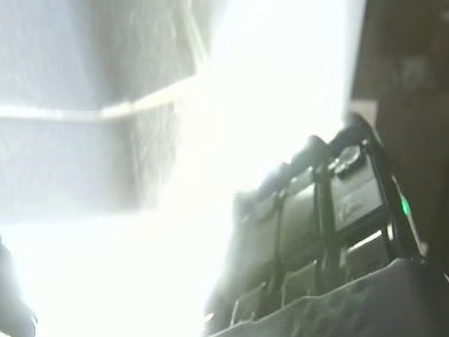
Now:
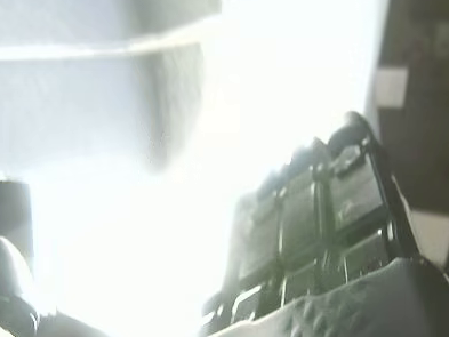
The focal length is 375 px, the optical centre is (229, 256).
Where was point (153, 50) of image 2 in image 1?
[126, 116]
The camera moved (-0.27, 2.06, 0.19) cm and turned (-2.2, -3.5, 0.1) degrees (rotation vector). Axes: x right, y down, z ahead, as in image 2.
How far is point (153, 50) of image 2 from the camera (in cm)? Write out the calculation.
Same point in image 1: (126, 116)
Lens distortion: small
Corrected for the turn = (126, 116) rotated by (2.2, 3.5, -0.1) degrees = (149, 102)
Parallax in y = 102 − 50 = 52 px
Pixels from centre = 102 − 256 = -154 px
Depth = (focal length × move down − pixels from centre × move ahead) / parallax = (375 × 2.06 − (-154) × 0.19) / 52 = (772.5 − (-29.26)) / 52 = 801.76 / 52 = 15.4 cm
